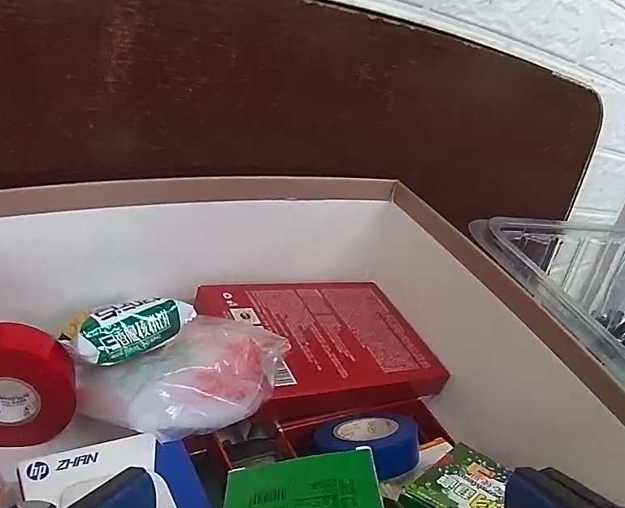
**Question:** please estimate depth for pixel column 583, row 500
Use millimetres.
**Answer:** 104 millimetres

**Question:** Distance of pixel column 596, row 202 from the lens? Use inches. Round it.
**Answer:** 25 inches

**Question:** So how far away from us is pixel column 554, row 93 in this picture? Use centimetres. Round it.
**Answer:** 45 centimetres

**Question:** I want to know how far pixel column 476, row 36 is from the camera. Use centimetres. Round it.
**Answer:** 45 centimetres

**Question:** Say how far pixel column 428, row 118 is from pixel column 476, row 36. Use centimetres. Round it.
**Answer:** 10 centimetres

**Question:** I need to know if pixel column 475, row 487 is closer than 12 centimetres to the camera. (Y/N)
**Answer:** N

